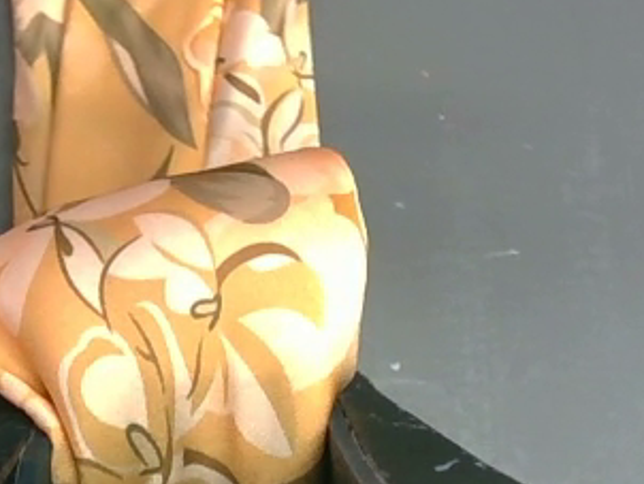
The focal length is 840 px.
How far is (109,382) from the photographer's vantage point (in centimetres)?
8.9

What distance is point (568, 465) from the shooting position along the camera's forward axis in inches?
6.76

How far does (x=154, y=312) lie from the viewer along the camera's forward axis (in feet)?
0.30

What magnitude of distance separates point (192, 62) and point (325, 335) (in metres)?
0.09

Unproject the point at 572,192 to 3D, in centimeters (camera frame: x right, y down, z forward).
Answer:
(5.1, -1.0, 18.4)

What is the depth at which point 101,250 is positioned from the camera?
93 millimetres

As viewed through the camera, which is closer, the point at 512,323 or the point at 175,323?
the point at 175,323

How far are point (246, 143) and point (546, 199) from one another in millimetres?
65

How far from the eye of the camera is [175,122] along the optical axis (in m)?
0.16

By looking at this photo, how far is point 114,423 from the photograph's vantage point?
0.09 m

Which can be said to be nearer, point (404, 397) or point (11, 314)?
point (11, 314)

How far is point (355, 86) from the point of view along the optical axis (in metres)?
0.18

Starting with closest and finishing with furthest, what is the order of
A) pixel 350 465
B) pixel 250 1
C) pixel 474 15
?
1. pixel 350 465
2. pixel 250 1
3. pixel 474 15

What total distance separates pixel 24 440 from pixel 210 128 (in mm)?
85

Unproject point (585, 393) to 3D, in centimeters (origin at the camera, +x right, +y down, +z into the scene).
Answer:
(5.1, 3.0, 17.6)

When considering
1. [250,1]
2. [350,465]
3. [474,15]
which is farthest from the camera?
[474,15]

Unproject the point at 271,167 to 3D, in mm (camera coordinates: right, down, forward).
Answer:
(-6, -9, 104)

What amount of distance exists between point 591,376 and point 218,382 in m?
0.11

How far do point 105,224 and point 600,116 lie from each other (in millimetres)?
129

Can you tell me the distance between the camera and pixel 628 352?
0.589ft

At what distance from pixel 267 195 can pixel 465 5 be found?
107mm

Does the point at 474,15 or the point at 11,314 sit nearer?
the point at 11,314

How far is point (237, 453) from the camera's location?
9.1 cm
